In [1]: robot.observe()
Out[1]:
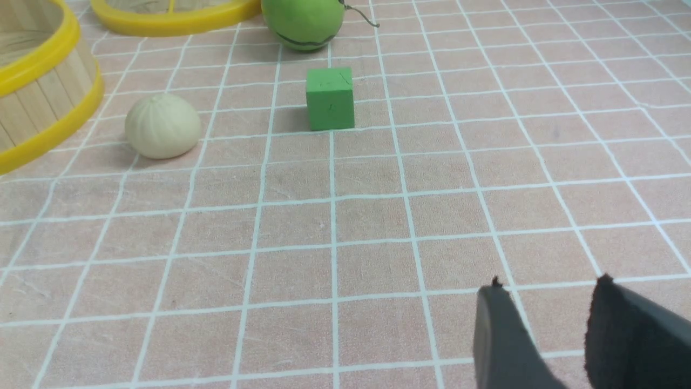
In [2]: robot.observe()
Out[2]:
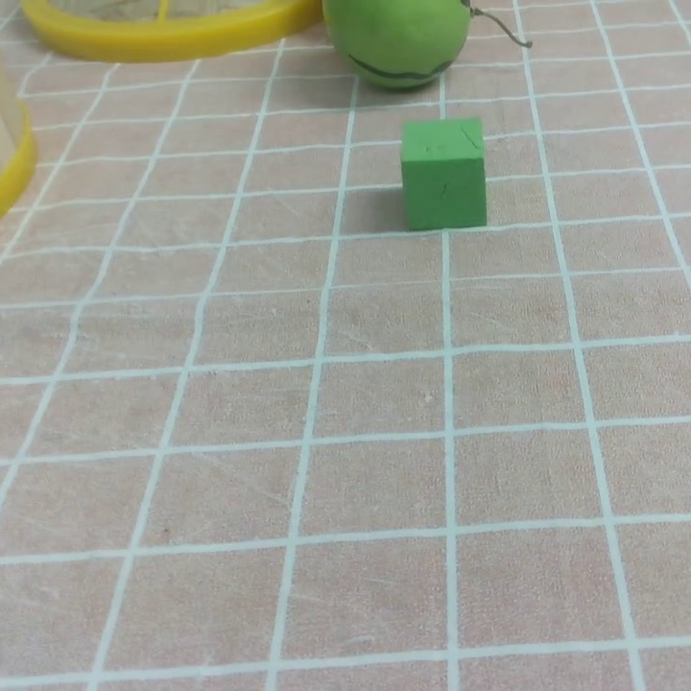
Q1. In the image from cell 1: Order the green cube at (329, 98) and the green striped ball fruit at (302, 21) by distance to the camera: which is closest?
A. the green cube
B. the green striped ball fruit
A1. A

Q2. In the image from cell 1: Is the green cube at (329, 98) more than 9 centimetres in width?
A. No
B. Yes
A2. A

